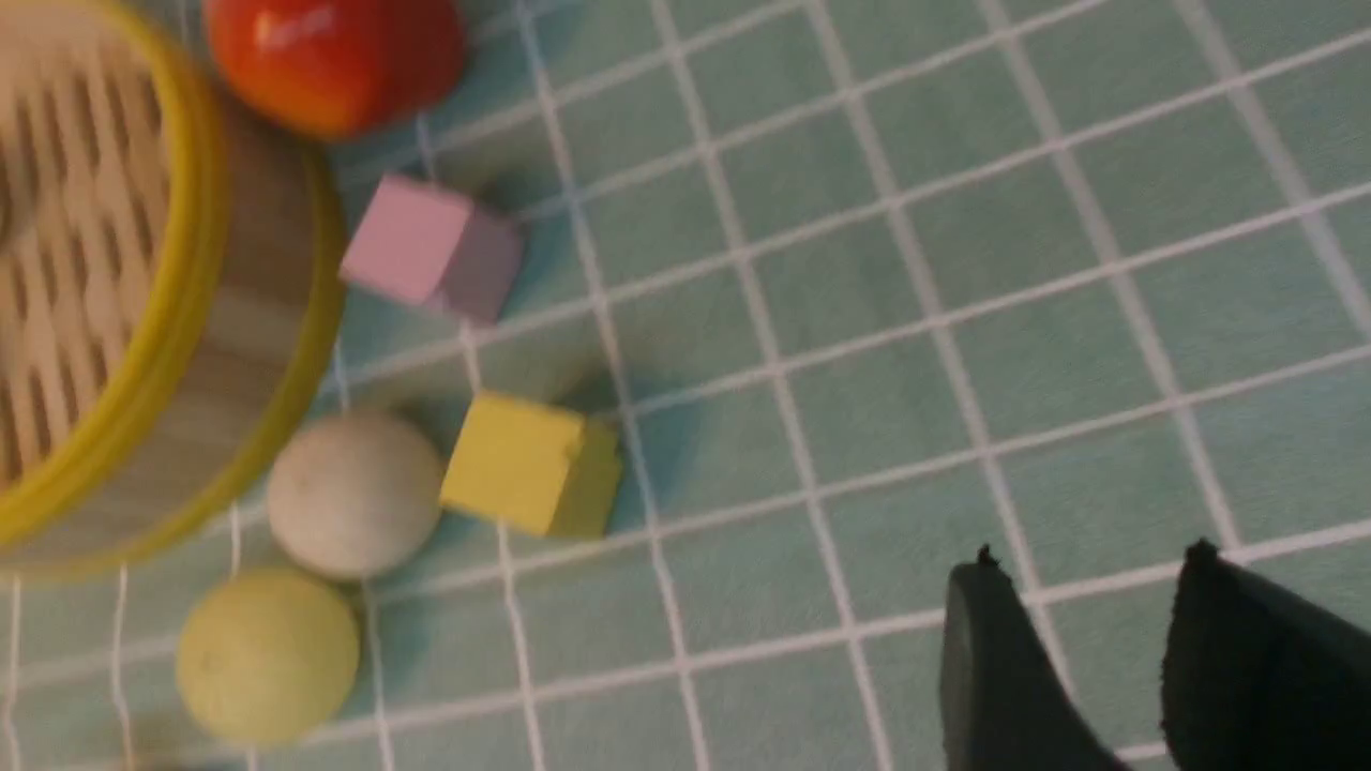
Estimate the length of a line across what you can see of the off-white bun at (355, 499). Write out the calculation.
True size ≈ 4.8 cm
Edge pixels: (355, 413), (355, 578)
Size in pixels = 578 − 413 = 165 px
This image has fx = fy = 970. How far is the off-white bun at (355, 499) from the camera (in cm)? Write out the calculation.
Depth = focal length × true size ÷ size in pixels = 970 × 4.8 ÷ 165 = 28.2 cm
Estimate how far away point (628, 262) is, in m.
0.306
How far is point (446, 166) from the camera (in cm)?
34.0
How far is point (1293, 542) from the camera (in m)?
0.229
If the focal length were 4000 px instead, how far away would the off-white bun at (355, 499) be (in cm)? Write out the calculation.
Depth = focal length × true size ÷ size in pixels = 4000 × 4.8 ÷ 165 = 116.4 cm
